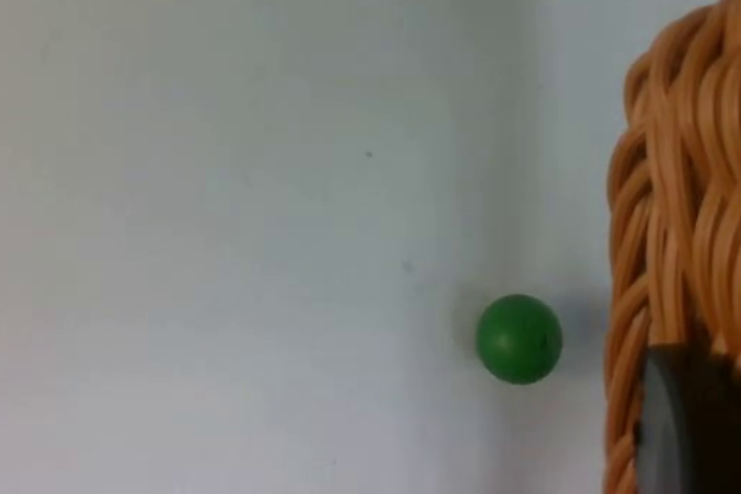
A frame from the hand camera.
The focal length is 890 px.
What would you say the width of the small green ball at (517, 330) is? Tell me briefly.
=> It measures about 43 mm.
Depth reading at the small green ball at (517, 330)? Tell me briefly.
=> Roughly 443 mm from the viewpoint.
